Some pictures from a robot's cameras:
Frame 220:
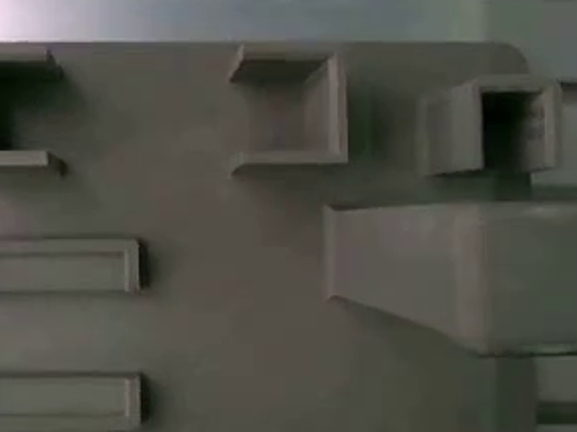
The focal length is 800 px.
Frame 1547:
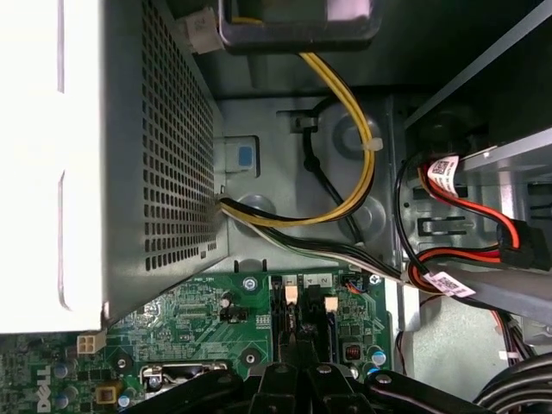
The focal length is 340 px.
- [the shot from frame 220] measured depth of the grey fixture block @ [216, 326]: 11 in
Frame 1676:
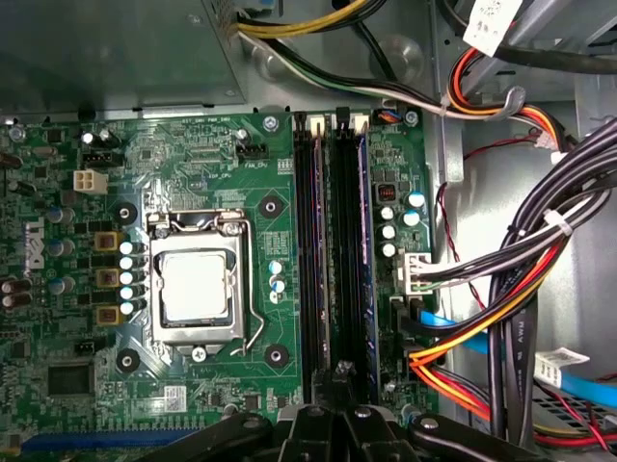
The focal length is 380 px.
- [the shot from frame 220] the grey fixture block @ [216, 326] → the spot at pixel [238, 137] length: 3 in
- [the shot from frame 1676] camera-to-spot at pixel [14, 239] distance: 8 in
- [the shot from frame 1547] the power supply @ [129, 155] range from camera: 3 in
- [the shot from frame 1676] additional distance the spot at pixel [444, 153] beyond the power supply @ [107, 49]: 2 in
